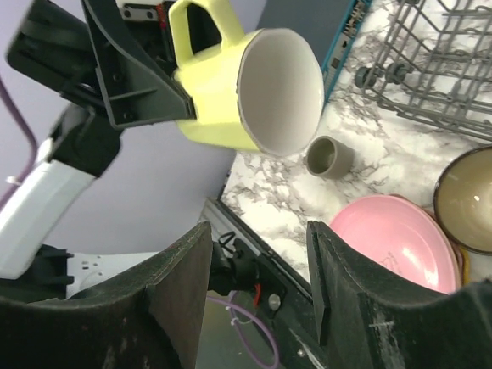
does the gripper's pointing line pass within 0.02 m of the mug at pixel (x=255, y=87)
=> Yes.
How much do the fingers need to go left or right to get in line with the pink plate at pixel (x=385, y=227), in meters? Roughly is fine.
=> 0.15 to the right
Is the brown bowl at pixel (x=489, y=192) leftward or rightward of the gripper?
=> right
How far would the fingers have to move in a straight line to touch the small grey-green cup, in meters? Roughly is fine. Leave out the unit.
=> 0.38
Advance the TCP 0.09 m along its approach direction: would it remain short of the brown bowl at pixel (x=489, y=192)?
=> Yes.
what's the forward distance to the mug at pixel (x=255, y=87) from the fingertips along the approach axis
Measure in meters. Roughly is fine. Leave out the unit.
=> 0.10
Given the gripper's current pointing direction, how far ahead of the fingertips is the pink plate, in meters? Roughly is fine. Leave out the unit.
=> 0.15
